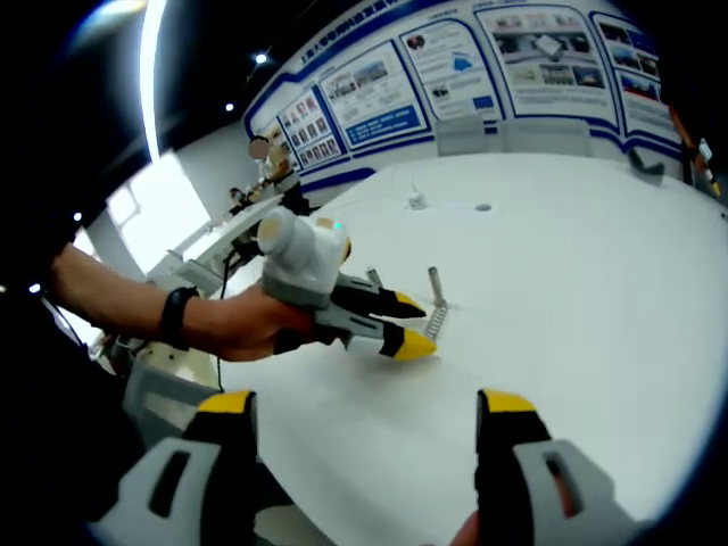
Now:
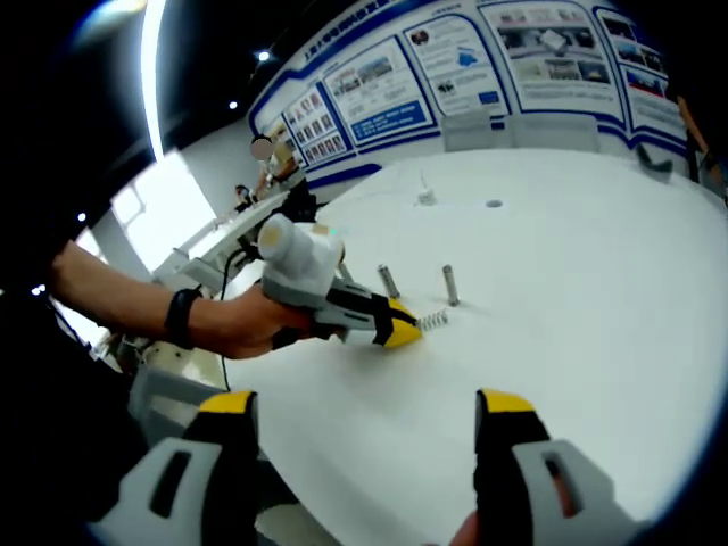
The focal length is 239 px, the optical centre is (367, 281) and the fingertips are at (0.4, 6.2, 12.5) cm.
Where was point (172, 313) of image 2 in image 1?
[167, 312]
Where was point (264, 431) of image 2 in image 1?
[263, 432]
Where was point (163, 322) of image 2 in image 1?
[157, 321]
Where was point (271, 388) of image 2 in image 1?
[269, 389]
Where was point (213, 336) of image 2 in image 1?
[209, 336]
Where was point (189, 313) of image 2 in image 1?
[184, 312]
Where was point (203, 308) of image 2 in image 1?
[198, 307]
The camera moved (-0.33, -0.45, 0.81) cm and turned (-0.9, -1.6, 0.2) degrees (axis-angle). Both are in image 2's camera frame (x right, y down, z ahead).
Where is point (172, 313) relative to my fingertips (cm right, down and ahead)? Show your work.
Match in image 1: (167, 312)
Lens distortion: too large to triangulate
Depth: about 17.5 cm
Right of the camera: about -19.1 cm
Down from the camera: about 3.1 cm
Offset = (right, down, depth) - fingertips = (-19.1, 3.1, 17.5) - (0.4, 6.2, 12.5) = (-19.5, -3.1, 5.0) cm
Would the fingertips close on that exact spot? no
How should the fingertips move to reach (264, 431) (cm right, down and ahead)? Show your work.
Match in image 1: (263, 432)
Lens distortion: too large to triangulate
Depth: about 24.2 cm
Right of the camera: about -13.2 cm
Down from the camera: about 19.2 cm
Offset = (right, down, depth) - fingertips = (-13.2, 19.2, 24.2) - (0.4, 6.2, 12.5) = (-13.6, 13.0, 11.7) cm
Would the fingertips close on that exact spot? no
